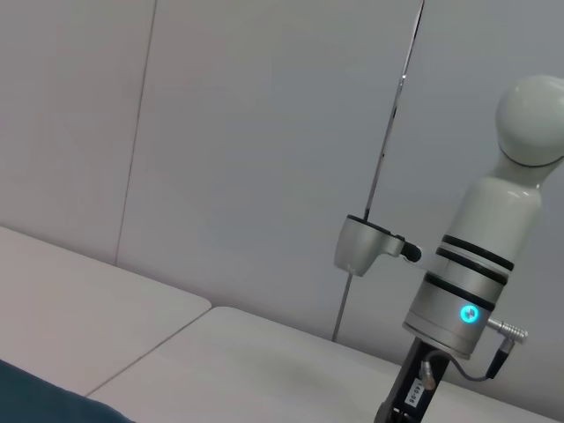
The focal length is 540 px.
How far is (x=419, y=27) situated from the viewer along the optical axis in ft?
2.36

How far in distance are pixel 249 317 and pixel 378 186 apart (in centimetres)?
27.6

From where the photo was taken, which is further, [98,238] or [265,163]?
[98,238]

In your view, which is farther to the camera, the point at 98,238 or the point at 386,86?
the point at 98,238

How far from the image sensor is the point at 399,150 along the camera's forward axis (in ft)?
2.45

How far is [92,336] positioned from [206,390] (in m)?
0.17

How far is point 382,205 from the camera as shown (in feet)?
2.51

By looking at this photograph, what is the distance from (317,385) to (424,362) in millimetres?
239

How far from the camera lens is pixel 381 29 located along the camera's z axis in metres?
0.73

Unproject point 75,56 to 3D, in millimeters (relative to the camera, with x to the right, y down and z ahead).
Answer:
(-322, -254, 869)

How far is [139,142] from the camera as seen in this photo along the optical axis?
2.827 feet

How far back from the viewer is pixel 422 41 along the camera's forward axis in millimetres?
721

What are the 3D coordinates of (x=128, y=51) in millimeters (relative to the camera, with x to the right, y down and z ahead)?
(-230, -255, 841)

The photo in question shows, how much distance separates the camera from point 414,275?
76.9 centimetres

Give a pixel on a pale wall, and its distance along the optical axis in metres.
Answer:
[221, 132], 0.818 metres

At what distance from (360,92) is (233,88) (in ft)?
0.62

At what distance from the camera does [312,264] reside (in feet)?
2.66
